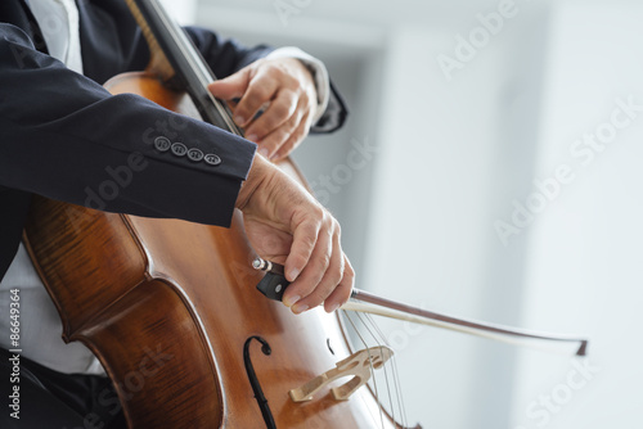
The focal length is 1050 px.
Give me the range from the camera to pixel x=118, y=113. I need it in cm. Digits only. 96.7
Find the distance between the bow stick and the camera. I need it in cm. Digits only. 115.2
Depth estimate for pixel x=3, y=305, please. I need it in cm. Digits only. 111.4
